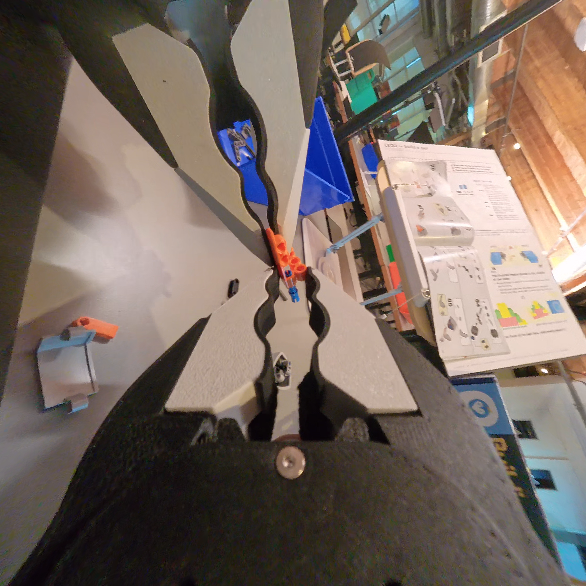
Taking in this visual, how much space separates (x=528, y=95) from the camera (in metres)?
4.30

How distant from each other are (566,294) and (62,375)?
17.122ft

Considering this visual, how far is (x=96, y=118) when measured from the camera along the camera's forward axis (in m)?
0.20

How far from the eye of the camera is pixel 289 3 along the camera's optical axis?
8.9 centimetres

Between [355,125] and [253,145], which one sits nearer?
[253,145]

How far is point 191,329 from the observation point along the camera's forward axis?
88 millimetres

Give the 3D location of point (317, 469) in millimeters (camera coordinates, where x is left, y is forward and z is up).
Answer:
(-5, 49, -35)

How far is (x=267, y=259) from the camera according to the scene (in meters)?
0.14

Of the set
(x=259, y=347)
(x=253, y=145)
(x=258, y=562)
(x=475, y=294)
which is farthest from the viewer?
(x=475, y=294)

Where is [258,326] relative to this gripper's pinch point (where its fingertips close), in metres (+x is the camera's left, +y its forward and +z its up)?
(0.013, -0.062, -0.027)

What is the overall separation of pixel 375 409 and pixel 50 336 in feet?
0.55

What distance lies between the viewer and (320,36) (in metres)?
0.10

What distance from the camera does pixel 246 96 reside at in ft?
0.33

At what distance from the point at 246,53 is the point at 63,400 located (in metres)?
0.19

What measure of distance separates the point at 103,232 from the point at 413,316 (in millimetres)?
384

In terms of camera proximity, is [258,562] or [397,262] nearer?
[258,562]

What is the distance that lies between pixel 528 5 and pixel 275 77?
119.3 centimetres

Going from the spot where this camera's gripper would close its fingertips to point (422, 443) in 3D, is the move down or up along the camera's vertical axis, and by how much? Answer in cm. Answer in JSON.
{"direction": "down", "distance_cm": 4.9}

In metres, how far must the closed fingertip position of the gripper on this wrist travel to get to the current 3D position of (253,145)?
0.29

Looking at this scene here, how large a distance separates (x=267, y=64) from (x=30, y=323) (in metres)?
0.18

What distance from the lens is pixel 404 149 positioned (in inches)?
18.78

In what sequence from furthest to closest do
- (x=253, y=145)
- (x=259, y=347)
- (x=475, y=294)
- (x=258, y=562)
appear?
(x=475, y=294) → (x=253, y=145) → (x=259, y=347) → (x=258, y=562)

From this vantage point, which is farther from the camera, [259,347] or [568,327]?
[568,327]

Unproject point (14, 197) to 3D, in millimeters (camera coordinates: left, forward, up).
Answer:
(152, 134, 52)

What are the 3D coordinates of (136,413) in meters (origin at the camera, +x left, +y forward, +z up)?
(0.039, 0.062, -0.030)

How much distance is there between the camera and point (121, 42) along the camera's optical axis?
8.3 centimetres

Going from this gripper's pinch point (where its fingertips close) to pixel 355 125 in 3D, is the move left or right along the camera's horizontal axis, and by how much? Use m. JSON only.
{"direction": "right", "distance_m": 0.248}
